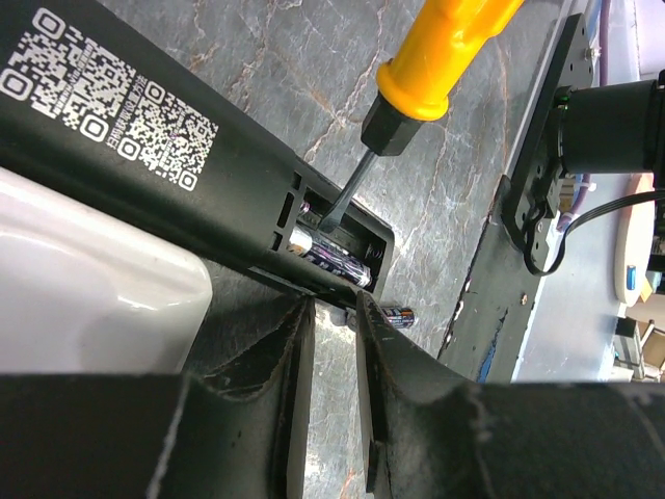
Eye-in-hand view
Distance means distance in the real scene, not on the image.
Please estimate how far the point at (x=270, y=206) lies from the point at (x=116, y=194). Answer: Roughly 1.6 inches in a straight line.
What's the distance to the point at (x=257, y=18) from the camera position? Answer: Around 4.9 inches.
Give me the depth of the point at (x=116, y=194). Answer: Somewhere near 3.7 inches.
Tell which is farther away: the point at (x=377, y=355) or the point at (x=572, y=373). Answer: The point at (x=572, y=373), it's more distant.
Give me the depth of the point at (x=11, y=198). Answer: I'd say 3.1 inches.
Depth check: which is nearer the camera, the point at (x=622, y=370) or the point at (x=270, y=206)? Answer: Going with the point at (x=270, y=206).
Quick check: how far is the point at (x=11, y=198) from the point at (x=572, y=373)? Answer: Approximately 21.0 inches.
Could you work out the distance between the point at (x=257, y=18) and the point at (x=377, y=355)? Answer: I get 4.2 inches.
